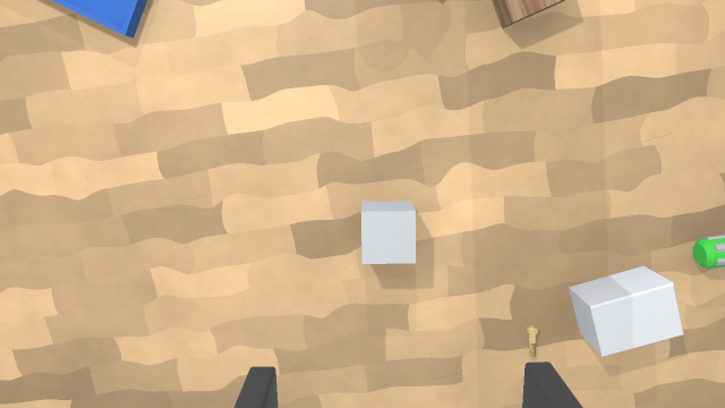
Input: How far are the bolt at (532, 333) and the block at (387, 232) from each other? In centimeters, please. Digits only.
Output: 13.6
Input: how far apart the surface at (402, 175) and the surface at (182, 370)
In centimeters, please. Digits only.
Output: 22.1
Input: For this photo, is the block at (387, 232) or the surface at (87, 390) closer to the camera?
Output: block at (387, 232)
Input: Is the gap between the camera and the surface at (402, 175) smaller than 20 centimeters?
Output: No.
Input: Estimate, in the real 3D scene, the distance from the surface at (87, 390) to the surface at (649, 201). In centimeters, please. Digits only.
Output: 43.6
